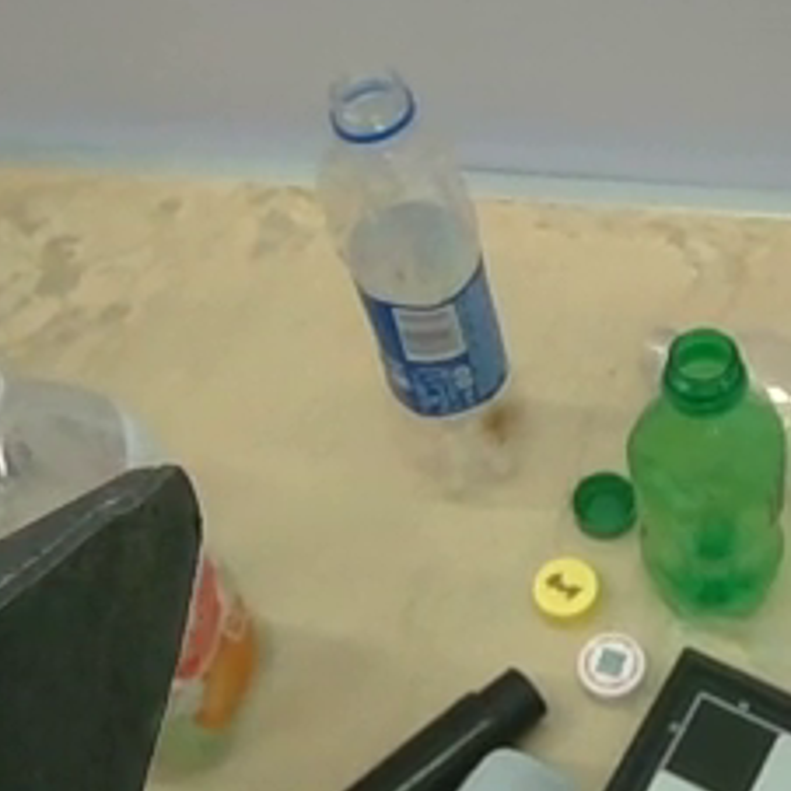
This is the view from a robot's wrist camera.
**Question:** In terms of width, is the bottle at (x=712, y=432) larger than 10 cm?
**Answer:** No.

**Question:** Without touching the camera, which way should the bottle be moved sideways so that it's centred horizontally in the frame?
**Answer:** left

